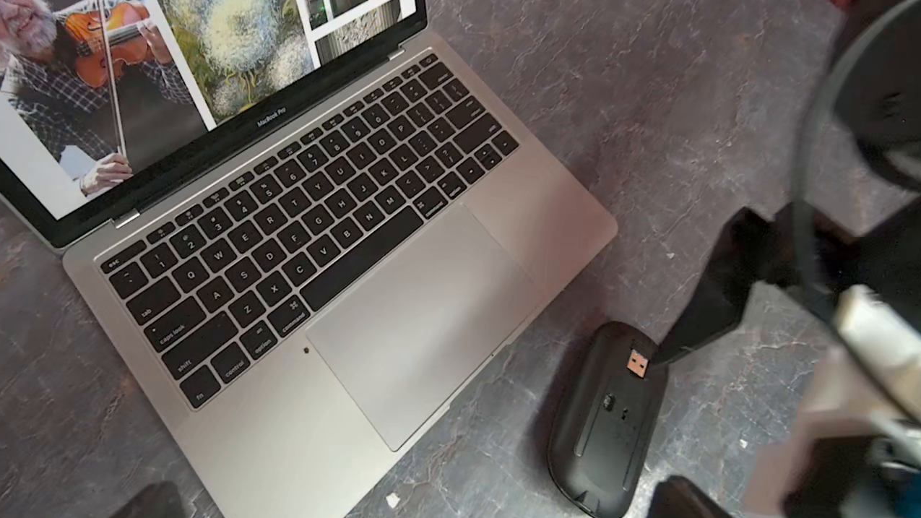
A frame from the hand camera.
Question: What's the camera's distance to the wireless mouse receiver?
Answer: about 30.8 cm

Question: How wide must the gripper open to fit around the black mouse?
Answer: about 5.7 cm

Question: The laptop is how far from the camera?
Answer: about 30.9 cm

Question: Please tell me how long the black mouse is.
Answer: about 10.9 cm

